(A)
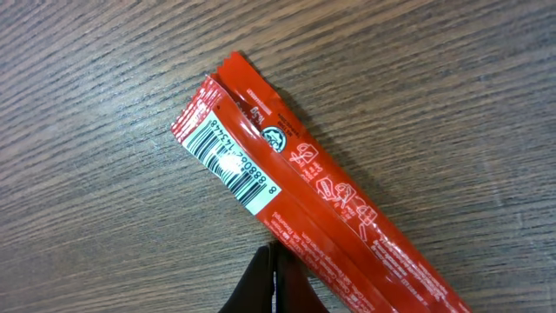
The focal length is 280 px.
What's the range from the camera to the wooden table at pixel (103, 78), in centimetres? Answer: ~9.8 centimeters
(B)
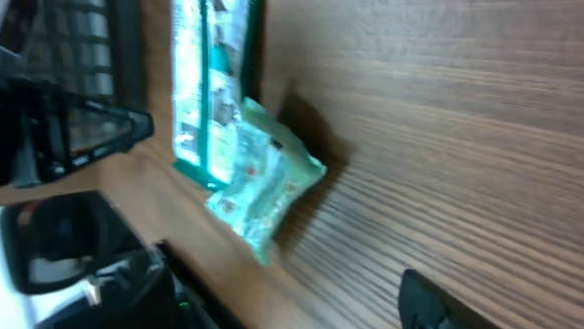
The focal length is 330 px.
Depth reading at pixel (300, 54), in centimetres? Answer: ~23.3 centimeters
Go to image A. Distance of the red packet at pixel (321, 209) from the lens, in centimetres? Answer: ~8.3 centimeters
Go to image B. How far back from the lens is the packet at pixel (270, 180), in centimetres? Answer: ~23.9 centimeters
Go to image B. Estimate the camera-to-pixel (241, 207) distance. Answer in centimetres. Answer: ~26.8 centimeters
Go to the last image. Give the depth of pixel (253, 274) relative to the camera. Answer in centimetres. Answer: ~33.6 centimeters
